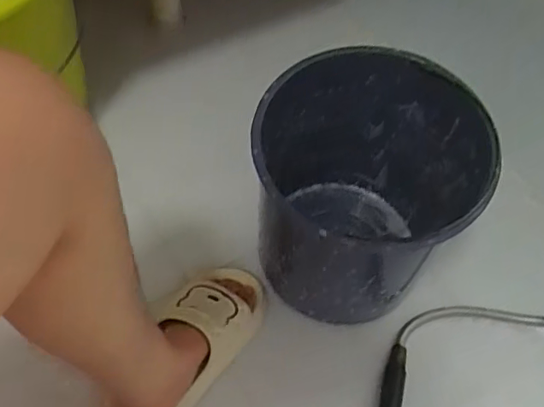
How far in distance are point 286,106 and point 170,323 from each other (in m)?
0.29

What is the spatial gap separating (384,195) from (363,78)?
20.0 cm

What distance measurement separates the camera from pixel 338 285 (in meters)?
0.62

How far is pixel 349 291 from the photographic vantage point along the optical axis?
640mm

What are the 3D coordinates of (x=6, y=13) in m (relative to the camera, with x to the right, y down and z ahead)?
(-0.270, -0.193, 0.584)

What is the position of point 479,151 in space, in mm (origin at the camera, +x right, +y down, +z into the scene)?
(229, -57, 634)

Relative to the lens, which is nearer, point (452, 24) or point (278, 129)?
point (278, 129)

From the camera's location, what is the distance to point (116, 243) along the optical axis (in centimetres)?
39.1

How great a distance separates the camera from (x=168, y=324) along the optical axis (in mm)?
644

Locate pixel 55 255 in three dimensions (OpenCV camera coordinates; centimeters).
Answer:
(-14.6, 3.5, 38.8)

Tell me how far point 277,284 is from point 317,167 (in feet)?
0.64

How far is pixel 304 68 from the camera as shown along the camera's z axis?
65.5 cm

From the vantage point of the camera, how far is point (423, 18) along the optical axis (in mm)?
1118

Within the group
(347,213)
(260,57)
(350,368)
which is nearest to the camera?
(350,368)

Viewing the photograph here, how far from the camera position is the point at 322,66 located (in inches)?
26.06

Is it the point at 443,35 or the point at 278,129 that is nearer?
the point at 278,129

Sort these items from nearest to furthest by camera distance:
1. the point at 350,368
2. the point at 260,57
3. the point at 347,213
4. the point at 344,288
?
the point at 344,288
the point at 350,368
the point at 347,213
the point at 260,57

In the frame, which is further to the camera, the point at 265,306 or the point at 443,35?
the point at 443,35

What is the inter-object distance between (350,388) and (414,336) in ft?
0.37

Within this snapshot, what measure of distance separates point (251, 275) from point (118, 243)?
1.144 feet

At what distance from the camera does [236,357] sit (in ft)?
2.31

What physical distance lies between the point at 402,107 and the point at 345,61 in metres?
0.10

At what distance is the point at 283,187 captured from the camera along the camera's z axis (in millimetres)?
817
